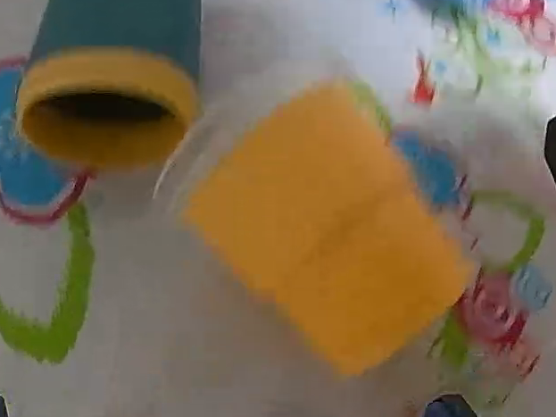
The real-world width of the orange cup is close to six centimetres.
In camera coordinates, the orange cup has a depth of fourteen centimetres.
